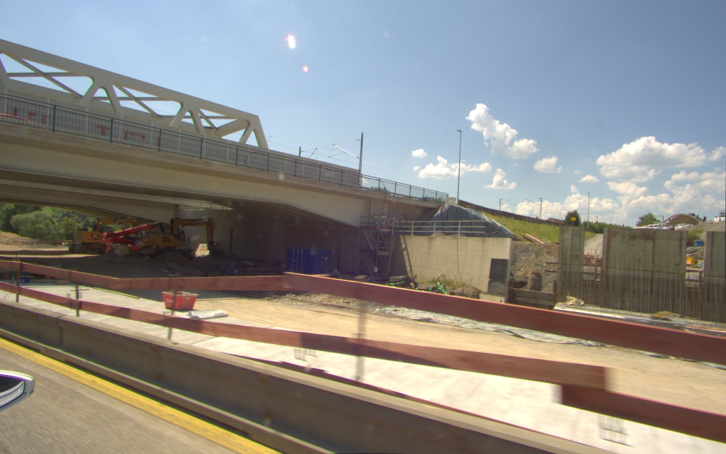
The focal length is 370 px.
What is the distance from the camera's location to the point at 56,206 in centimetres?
4946

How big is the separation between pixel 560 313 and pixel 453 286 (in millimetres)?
7310

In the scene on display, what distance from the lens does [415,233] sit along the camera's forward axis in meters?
37.6

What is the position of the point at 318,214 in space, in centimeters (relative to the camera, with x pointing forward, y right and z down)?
(3076, -370, -158)

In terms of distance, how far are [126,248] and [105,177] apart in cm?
1987

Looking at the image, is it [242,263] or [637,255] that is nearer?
[637,255]

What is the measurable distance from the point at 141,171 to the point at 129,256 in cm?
1906

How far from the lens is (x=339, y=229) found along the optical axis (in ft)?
120

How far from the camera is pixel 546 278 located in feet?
97.2

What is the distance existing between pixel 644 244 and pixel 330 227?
2497cm

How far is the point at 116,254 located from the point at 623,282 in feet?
140

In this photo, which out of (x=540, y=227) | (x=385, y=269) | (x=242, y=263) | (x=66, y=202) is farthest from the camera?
(x=540, y=227)

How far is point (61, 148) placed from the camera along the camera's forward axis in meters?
18.4

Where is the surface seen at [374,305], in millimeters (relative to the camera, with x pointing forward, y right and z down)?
(19218, 550, 3547)

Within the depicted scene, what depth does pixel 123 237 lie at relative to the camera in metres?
41.4

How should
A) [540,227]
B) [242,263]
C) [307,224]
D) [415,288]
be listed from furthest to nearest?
[540,227] → [307,224] → [242,263] → [415,288]

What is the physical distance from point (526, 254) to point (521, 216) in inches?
1013

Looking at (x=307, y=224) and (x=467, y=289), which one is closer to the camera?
(x=467, y=289)

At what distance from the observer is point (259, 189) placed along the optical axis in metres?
27.2

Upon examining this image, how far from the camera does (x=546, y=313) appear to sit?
25819mm

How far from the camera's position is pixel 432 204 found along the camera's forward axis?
3988 centimetres

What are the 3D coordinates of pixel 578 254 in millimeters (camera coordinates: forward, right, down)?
(24866, 14410, 1350)

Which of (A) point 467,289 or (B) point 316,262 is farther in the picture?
(B) point 316,262
